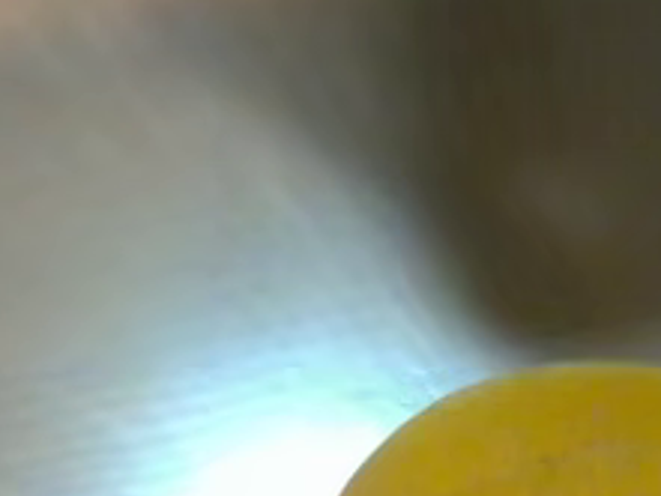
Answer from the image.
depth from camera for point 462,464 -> 8.9 centimetres
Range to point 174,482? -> 17.1 centimetres
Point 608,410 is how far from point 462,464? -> 1.5 centimetres
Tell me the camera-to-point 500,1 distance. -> 15.0 centimetres
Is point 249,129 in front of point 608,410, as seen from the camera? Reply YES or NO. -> NO
